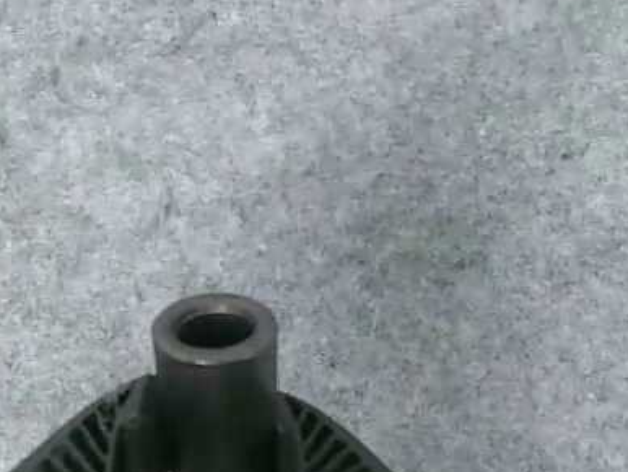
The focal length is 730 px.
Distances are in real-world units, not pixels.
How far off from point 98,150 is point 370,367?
0.13m

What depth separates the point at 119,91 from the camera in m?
0.28

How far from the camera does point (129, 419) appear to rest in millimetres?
115

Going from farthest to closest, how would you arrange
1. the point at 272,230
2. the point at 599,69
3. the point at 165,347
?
1. the point at 599,69
2. the point at 272,230
3. the point at 165,347

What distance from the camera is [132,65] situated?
286 millimetres

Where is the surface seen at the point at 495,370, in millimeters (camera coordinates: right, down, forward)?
(61, 45, 250)

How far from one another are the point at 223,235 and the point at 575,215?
4.90 inches

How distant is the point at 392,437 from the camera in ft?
0.80

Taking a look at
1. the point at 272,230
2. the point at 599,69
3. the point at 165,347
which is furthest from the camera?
the point at 599,69

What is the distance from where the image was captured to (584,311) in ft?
0.84

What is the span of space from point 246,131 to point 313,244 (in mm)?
51

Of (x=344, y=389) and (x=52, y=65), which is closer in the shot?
(x=344, y=389)

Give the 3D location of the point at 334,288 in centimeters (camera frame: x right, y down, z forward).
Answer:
(0.7, 1.9, 25.9)

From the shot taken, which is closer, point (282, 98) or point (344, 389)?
point (344, 389)

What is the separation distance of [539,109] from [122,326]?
0.560ft

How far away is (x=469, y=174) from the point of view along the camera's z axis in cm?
27.2

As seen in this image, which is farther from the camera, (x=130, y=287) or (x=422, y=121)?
(x=422, y=121)

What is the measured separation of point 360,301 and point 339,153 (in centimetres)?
5.7

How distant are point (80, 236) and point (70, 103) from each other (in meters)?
0.05

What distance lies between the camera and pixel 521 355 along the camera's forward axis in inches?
9.91

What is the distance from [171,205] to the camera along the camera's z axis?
10.55 inches

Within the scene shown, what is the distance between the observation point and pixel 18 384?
24.7 centimetres

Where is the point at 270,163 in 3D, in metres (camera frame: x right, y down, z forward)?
(-0.016, -0.027, 0.273)
